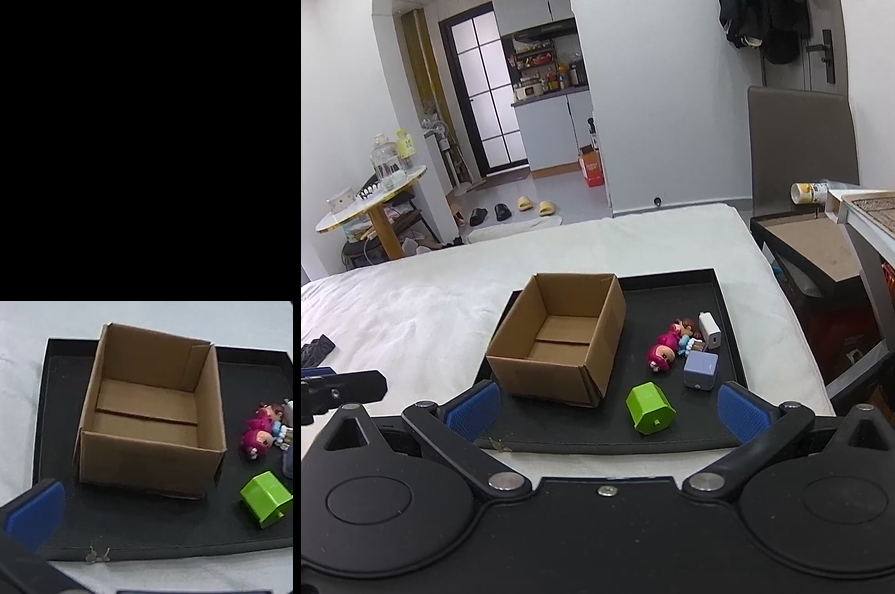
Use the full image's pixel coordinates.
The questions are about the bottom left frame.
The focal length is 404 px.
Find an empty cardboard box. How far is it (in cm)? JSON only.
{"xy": [151, 410], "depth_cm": 53.1}
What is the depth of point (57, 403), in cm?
51.5
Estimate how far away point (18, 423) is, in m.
0.473
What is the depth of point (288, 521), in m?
0.459
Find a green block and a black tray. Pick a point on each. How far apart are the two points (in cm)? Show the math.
Green block: at (266, 500), depth: about 42.7 cm
Black tray: at (143, 529), depth: about 41.0 cm
Gap in the image plane: about 13.6 cm
Depth gap = 42.7 - 41.0 = 1.7 cm
Total distance = sqrt(gap in the image plane^2 + depth gap^2) = sqrt(13.6^2 + 1.7^2) = 13.7 cm
